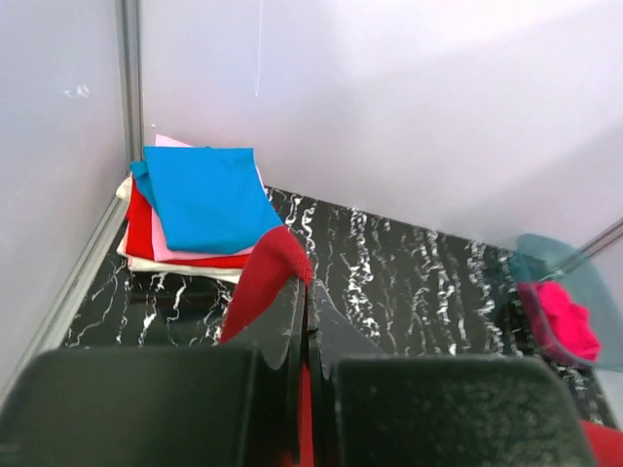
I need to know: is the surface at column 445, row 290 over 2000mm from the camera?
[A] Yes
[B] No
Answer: [B]
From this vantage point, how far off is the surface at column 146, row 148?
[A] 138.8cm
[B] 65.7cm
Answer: [B]
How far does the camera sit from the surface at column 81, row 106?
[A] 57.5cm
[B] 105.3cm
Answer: [A]
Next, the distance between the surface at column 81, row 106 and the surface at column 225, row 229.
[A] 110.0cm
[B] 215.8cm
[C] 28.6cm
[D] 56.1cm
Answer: [C]
